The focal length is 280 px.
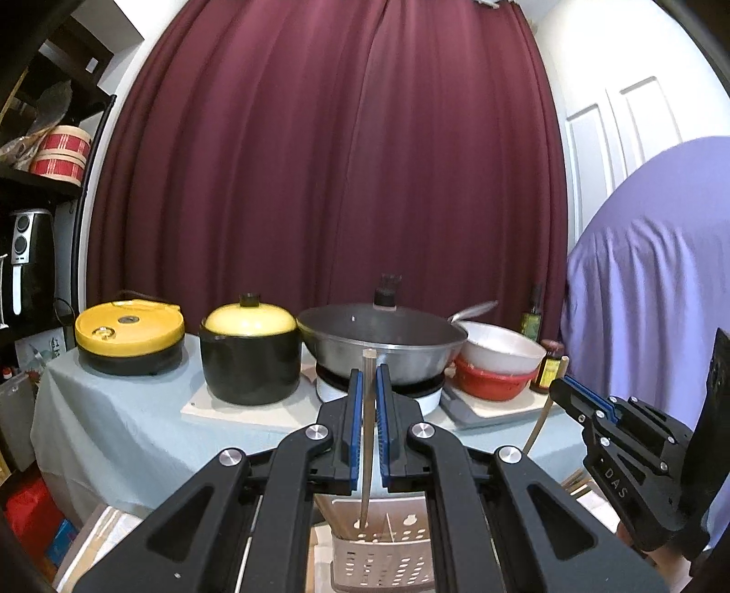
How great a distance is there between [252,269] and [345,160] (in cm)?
44.1

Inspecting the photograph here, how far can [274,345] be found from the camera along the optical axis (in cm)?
47.3

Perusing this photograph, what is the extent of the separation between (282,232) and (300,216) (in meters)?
0.074

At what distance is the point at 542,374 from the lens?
56.6 cm

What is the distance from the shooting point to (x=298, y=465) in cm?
6.3

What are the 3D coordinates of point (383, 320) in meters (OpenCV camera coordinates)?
(0.027, 0.026, 0.520)

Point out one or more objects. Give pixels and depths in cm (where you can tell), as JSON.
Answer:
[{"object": "worktop", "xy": [114, 411]}, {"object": "wok", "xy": [383, 347], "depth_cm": 39.3}, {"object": "yellow-lidded black pot", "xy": [251, 356], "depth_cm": 45.0}]

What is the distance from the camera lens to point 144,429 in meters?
0.320

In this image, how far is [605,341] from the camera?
0.587m

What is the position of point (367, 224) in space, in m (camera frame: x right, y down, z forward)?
(-0.003, -0.245, 0.810)

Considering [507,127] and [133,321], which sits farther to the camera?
[507,127]

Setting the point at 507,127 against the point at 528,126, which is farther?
the point at 507,127

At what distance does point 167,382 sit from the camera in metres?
0.455

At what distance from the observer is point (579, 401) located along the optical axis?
140 millimetres

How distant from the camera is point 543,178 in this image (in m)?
0.723

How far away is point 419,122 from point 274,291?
0.729 m

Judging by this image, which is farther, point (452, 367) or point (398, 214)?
point (398, 214)

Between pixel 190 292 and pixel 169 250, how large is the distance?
0.167m
